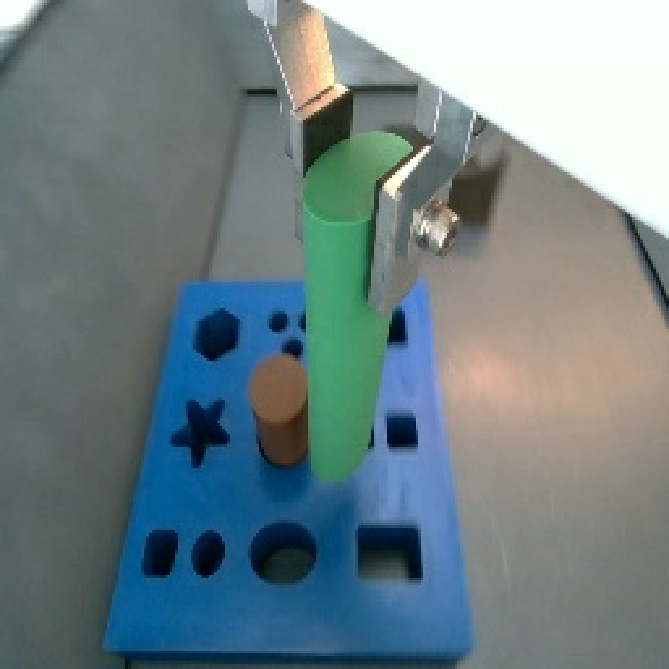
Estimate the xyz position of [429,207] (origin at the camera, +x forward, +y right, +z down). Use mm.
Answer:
(110, 28, -26)

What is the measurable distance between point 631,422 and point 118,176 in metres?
0.513

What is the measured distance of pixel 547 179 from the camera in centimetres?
52.1

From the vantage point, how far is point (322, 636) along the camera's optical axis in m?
0.252

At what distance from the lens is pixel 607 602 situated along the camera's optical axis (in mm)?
299

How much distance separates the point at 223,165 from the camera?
0.530 m

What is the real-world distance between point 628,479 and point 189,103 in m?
0.556

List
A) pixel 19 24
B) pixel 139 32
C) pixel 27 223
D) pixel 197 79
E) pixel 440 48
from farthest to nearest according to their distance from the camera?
pixel 197 79 > pixel 139 32 > pixel 19 24 > pixel 27 223 > pixel 440 48

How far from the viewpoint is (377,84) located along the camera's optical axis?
24.13 inches

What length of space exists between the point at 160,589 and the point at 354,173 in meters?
0.242

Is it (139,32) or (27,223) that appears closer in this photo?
(27,223)

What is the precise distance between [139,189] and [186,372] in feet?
0.568

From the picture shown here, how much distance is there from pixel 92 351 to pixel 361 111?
44.4 cm

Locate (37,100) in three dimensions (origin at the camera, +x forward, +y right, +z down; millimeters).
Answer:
(362, -258, -159)

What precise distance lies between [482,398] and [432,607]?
169mm

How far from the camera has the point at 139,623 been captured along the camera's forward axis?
0.257m

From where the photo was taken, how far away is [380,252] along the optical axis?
121 millimetres

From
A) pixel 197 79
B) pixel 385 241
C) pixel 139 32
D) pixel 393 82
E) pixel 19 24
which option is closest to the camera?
pixel 385 241

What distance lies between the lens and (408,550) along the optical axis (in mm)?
311

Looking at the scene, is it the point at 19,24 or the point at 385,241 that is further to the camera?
the point at 19,24

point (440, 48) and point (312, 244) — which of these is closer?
point (440, 48)

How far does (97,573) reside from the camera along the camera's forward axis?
0.292 meters

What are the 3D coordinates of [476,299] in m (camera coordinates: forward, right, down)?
(0.434, 0.160, -0.030)
